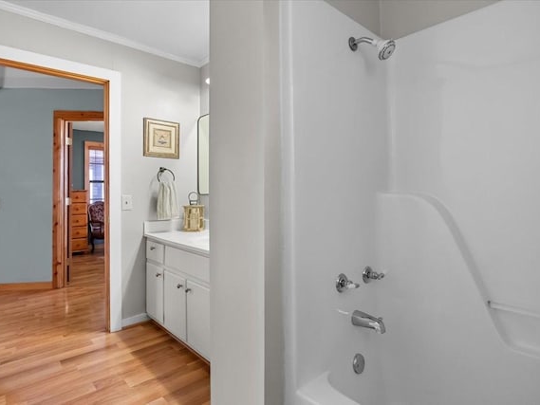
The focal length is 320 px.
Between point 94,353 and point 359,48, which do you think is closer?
point 359,48

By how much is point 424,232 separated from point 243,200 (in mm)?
793

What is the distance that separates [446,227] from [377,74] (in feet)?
2.38

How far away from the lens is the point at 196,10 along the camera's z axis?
7.29 feet

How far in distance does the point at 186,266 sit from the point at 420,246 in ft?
4.85

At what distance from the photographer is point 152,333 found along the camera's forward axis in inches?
101

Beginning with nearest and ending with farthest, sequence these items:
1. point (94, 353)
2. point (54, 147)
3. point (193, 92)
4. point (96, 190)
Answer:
1. point (94, 353)
2. point (193, 92)
3. point (54, 147)
4. point (96, 190)

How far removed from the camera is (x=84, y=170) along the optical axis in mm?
6494

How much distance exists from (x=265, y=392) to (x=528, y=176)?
1.16 metres

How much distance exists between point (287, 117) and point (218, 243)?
512 millimetres

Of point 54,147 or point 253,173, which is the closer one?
point 253,173

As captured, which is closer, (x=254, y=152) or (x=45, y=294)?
(x=254, y=152)

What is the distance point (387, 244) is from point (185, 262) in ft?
4.44

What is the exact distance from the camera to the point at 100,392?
179 cm

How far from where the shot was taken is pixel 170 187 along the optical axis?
2.81 m

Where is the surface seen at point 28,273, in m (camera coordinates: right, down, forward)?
(-2.91, 0.86, 3.75)

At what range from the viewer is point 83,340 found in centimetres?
243

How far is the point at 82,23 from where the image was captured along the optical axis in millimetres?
2364

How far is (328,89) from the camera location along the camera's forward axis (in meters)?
1.13

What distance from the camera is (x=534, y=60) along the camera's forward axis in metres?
1.12

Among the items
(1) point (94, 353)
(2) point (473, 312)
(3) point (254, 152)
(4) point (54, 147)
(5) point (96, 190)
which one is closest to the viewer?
(3) point (254, 152)

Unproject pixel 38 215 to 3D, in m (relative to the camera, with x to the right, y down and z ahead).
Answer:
(-2.86, 0.16, 3.84)

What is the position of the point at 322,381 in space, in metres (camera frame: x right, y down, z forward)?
(0.17, 0.57, 1.02)
